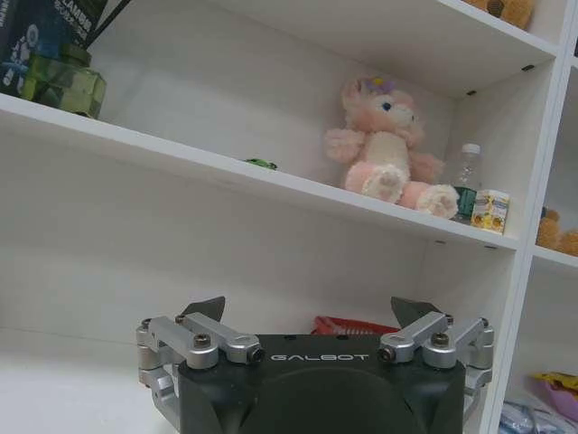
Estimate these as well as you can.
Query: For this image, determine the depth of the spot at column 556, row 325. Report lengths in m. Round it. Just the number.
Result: 0.95
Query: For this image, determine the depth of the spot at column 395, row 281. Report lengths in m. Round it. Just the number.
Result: 0.81
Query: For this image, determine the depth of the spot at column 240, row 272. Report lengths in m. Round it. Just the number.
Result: 0.72
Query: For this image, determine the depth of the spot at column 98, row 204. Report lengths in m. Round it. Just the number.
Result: 0.64
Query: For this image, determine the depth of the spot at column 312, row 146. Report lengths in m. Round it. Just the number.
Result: 0.75
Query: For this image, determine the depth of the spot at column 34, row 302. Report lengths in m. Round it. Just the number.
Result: 0.62
